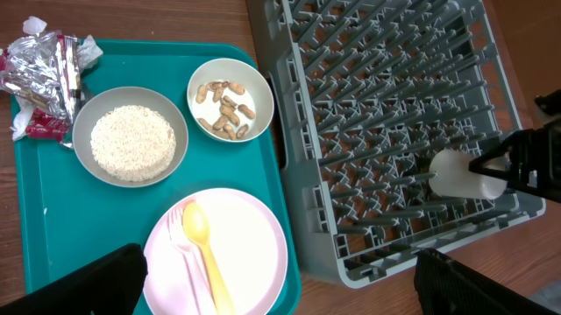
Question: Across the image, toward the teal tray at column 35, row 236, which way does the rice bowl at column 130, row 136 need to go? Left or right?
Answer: left

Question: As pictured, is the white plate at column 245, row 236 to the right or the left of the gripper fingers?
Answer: left

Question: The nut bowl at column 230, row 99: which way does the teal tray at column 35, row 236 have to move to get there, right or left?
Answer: right

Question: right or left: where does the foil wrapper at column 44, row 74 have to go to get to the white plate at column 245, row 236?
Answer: right

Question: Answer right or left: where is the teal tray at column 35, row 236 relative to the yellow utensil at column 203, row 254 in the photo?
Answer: left

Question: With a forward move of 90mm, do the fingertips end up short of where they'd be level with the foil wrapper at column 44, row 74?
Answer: yep

